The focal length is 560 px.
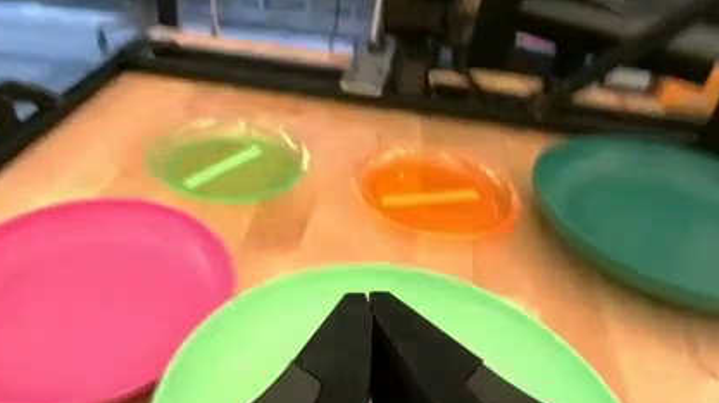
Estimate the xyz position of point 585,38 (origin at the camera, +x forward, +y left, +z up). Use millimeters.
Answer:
(920, -355, 257)

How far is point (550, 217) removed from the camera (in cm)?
49.5

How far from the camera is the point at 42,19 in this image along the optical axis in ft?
10.413

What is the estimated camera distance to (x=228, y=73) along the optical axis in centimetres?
70.3

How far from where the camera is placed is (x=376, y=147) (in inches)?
24.17

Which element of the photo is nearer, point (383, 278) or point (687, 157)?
point (383, 278)

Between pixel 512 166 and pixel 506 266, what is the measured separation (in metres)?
0.170

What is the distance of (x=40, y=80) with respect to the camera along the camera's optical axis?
251.5cm

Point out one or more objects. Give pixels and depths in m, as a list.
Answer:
- mint plate [512, 353]: 0.365 m

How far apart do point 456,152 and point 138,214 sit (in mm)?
347

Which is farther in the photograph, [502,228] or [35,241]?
[502,228]

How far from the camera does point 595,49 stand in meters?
0.920

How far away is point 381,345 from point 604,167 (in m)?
0.570

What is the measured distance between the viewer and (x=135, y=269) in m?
0.406

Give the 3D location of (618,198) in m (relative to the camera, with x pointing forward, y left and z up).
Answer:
(0.571, -0.253, 0.002)

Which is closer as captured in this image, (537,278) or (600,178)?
(537,278)

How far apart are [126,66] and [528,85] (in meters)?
0.540

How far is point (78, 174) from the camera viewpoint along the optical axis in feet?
1.648
